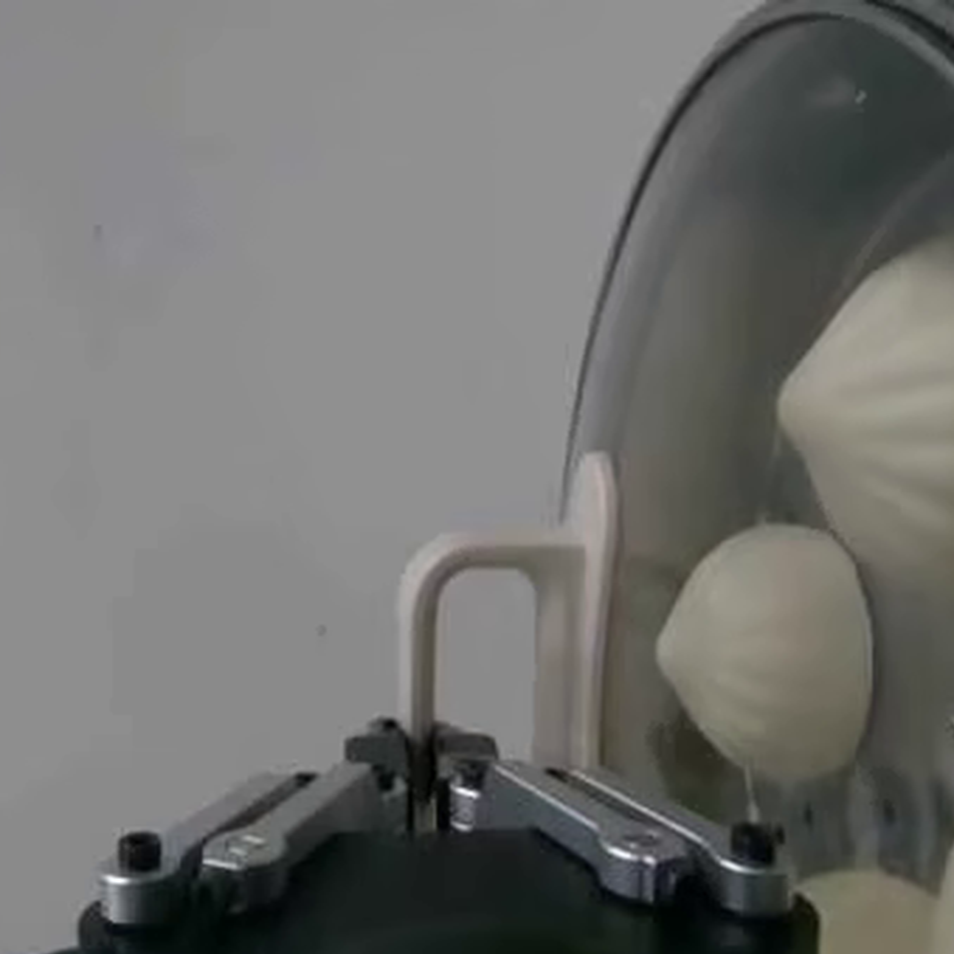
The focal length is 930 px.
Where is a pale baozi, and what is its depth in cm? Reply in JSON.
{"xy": [764, 651], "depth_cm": 26.5}
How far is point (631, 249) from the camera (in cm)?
26.7
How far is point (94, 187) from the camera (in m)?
0.51
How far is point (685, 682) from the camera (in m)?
0.29
